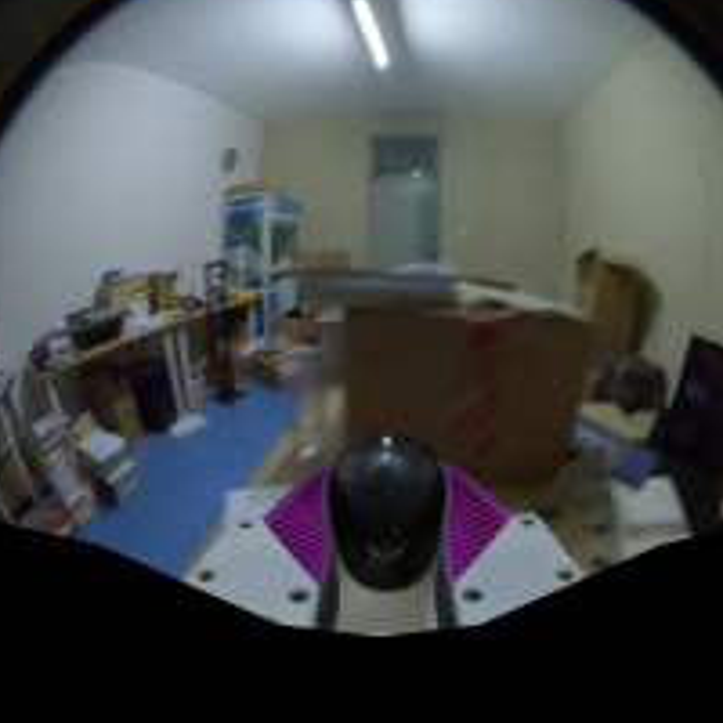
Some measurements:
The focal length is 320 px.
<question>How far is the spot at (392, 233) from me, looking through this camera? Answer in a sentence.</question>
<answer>Its depth is about 3.67 meters.</answer>
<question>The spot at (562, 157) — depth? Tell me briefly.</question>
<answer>Roughly 2.86 meters from the viewpoint.</answer>
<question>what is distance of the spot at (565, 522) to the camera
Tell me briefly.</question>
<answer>0.39 meters or so.</answer>
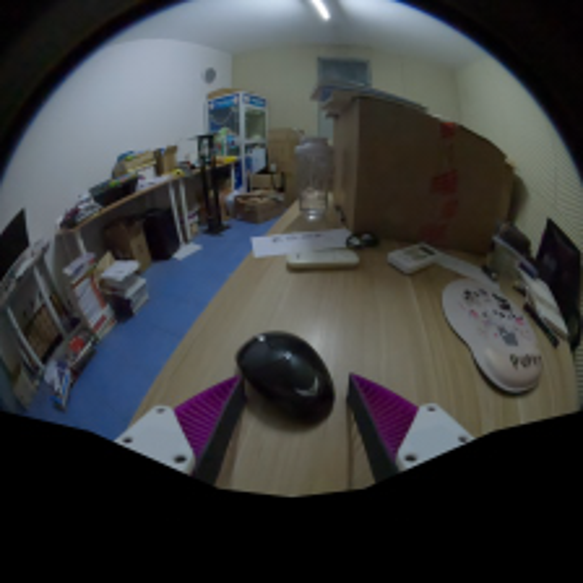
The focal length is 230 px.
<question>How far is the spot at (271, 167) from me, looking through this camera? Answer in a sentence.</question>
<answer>Its depth is about 2.91 meters.</answer>
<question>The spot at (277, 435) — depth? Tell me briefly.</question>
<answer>Roughly 0.16 meters from the viewpoint.</answer>
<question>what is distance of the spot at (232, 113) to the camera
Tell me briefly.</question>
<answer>2.53 meters or so.</answer>
